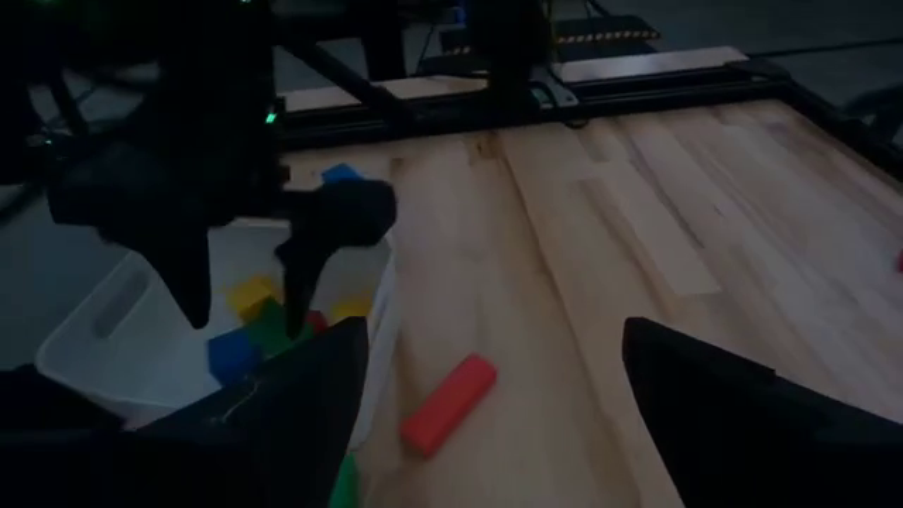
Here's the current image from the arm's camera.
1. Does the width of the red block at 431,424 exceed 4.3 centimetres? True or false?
false
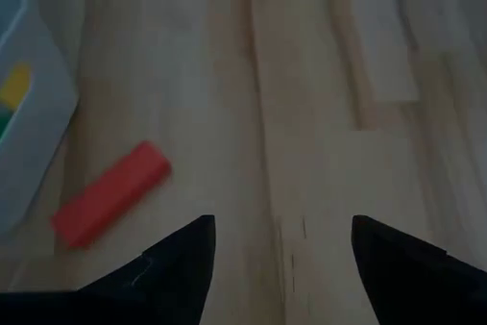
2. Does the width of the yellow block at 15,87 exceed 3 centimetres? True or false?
false
